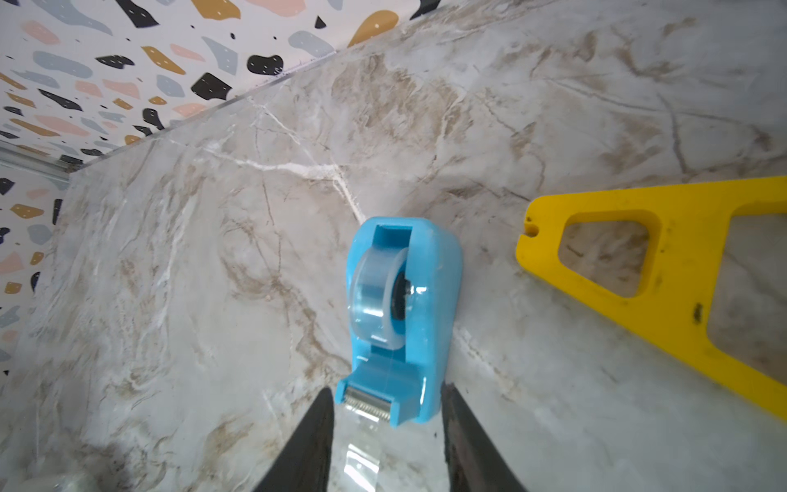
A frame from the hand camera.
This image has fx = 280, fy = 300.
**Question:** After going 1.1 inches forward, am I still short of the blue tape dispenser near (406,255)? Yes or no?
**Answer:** yes

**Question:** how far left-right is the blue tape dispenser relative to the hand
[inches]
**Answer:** 0.3 inches to the right

